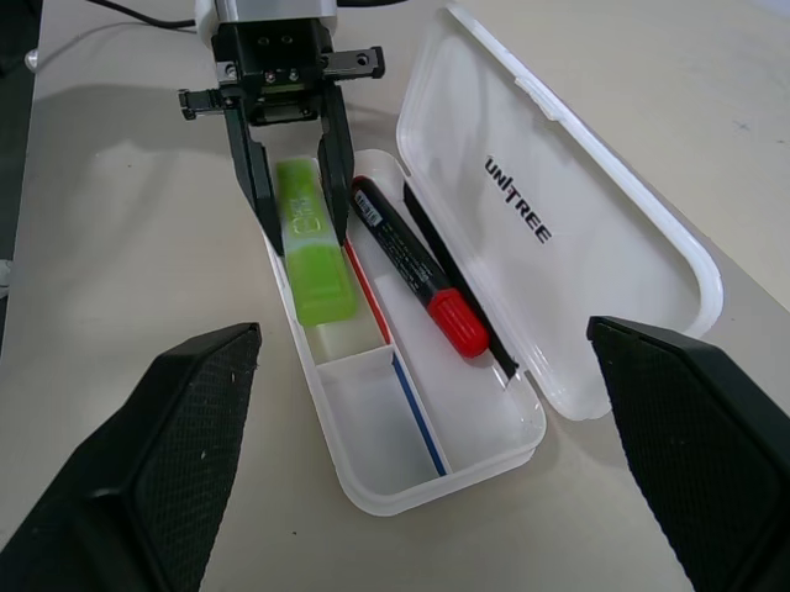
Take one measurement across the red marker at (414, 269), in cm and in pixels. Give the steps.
Real span ≈ 1.7 cm
Edges: (404, 277), (431, 257)
Apparent span = √((431 - 404)² + (277 - 257)²) = 34 px
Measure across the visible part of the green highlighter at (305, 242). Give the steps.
Real span ≈ 2.5 cm
Edges: (285, 247), (335, 235)
Apparent span = √((335 - 285)² + (247 - 235)²) = 51 px
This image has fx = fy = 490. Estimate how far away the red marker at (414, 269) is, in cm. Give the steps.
Distance = focal length · real span / apparent span = 490 · 1.7 / 34 = 24.5 cm
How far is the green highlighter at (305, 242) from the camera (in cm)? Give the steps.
Distance = focal length · real span / apparent span = 490 · 2.5 / 51 = 24.0 cm
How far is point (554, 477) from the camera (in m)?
0.202
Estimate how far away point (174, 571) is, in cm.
6.3
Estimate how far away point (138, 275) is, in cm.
25.1
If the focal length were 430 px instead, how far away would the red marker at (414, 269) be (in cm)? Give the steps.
Distance = focal length · real span / apparent span = 430 · 1.7 / 34 = 21.5 cm
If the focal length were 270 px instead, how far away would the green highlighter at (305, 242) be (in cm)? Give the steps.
Distance = focal length · real span / apparent span = 270 · 2.5 / 51 = 13.2 cm
